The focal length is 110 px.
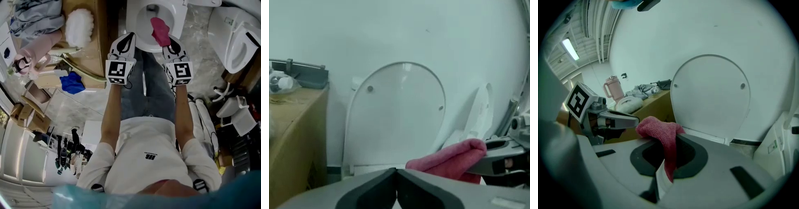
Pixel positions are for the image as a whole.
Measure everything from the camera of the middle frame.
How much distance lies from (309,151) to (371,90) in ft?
0.86

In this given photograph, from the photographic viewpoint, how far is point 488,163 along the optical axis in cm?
10.5

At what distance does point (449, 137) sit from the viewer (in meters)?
0.93

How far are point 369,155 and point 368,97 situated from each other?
0.699 feet

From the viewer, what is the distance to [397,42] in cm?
49.0

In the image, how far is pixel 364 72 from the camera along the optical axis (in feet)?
1.58

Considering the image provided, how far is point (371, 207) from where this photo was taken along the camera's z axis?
0.06m

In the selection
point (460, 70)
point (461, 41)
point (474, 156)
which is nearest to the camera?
point (474, 156)

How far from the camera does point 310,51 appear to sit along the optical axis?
0.35 meters

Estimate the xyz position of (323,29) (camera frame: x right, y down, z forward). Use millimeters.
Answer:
(-310, -328, 345)

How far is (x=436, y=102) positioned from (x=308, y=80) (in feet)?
1.68

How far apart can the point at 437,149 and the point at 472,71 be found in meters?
0.76

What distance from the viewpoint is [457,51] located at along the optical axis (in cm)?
64.6

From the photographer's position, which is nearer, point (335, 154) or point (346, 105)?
point (346, 105)

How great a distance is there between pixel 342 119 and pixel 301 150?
1.135ft

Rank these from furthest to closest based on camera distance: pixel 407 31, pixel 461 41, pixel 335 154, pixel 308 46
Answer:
pixel 461 41 > pixel 335 154 > pixel 407 31 > pixel 308 46

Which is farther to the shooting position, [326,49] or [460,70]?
[460,70]

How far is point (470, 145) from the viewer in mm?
122

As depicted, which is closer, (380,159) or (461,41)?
(380,159)

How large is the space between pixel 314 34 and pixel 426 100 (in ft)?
1.75

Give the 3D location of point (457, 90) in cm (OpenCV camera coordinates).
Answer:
(44.1, -11.6, 76.5)

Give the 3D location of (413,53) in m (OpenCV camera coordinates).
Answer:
(0.073, -0.269, 0.539)

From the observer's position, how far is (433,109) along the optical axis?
1.299 feet
